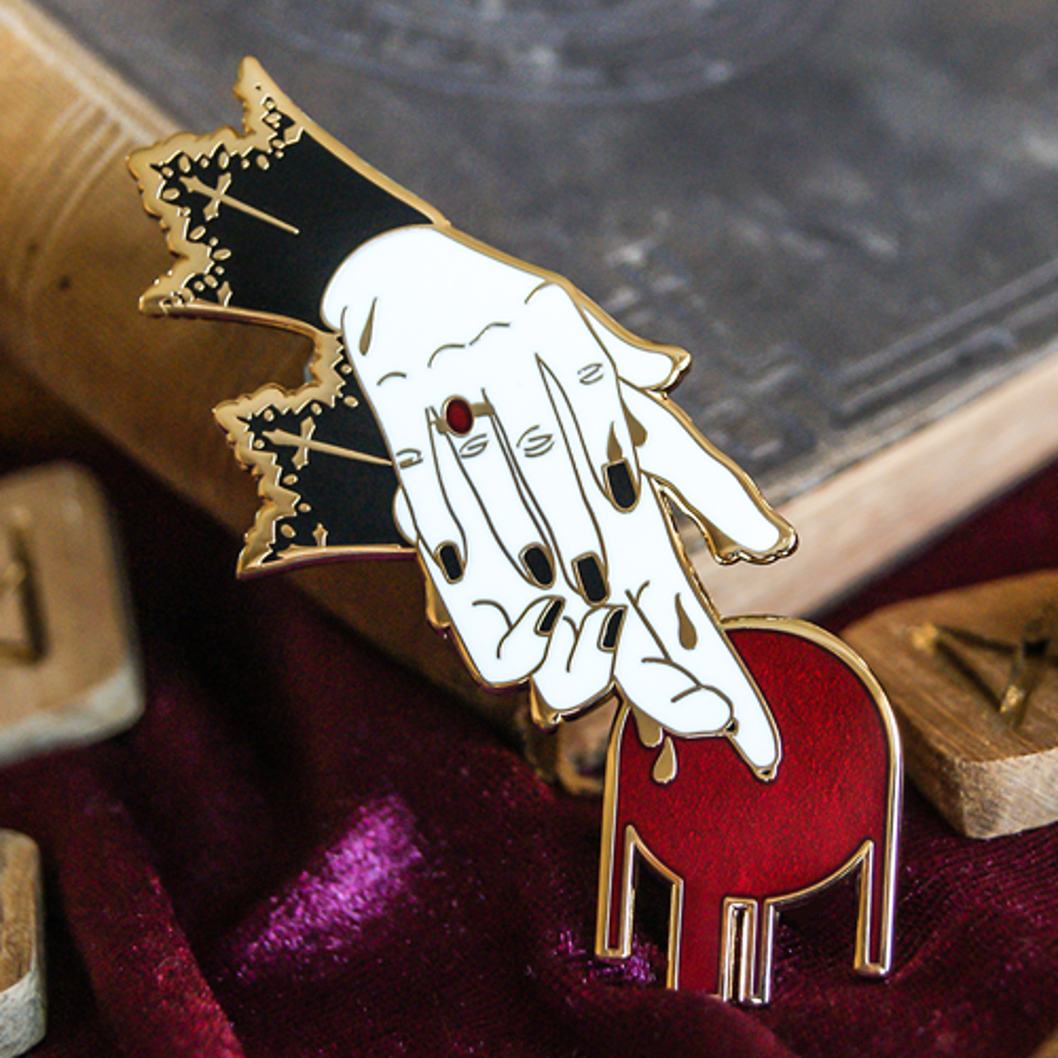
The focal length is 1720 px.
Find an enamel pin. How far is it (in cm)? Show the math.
Position in the image: (536, 530)
Endpoints: (212, 136), (885, 968)
Apparent size = sqrt((885 - 212)^2 + (968 - 136)^2) = 1070 px
True size: about 5.4 cm
Distance from the camera = focal length * true size / apparent size = 1720 * 5.4 / 1070 = 8.7 cm
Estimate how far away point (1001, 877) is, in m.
0.090
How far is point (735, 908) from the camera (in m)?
0.086
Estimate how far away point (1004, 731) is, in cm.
9.1
